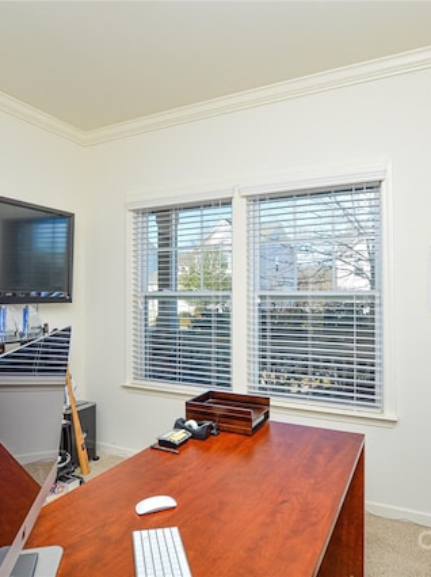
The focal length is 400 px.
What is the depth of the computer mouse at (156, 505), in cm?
118.8
